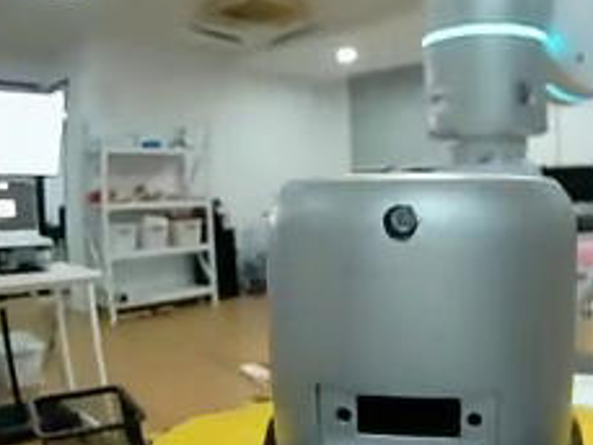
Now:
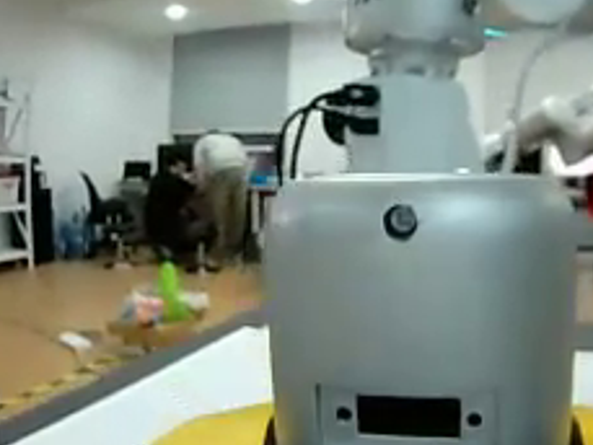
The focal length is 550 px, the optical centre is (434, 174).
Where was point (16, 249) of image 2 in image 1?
[200, 286]
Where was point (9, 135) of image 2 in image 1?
[189, 181]
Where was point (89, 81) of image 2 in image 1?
[266, 126]
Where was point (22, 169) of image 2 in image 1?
[203, 211]
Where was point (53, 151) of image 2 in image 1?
[234, 193]
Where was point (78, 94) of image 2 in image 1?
[257, 139]
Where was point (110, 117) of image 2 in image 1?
[290, 159]
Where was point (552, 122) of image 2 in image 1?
out of view
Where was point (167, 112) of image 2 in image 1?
[348, 151]
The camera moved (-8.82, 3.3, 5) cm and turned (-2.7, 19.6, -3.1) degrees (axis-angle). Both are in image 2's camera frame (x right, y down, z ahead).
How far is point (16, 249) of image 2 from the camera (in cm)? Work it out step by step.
In image 1: (200, 286)
Lens distortion: too large to triangulate
Estimated depth ≈ 379.6 cm
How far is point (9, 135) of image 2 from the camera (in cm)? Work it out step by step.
In image 1: (189, 181)
Lens distortion: too large to triangulate
Estimated depth ≈ 392.8 cm
